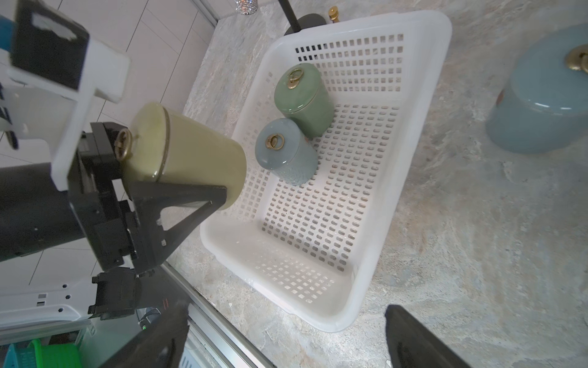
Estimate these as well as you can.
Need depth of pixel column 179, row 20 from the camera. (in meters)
0.673 m.
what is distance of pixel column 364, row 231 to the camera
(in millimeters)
312 mm.
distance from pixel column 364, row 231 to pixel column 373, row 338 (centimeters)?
13.4 cm.
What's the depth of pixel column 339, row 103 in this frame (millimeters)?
383 mm.
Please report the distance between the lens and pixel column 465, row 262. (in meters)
0.249 m.
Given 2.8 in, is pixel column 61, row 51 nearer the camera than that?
Nope.
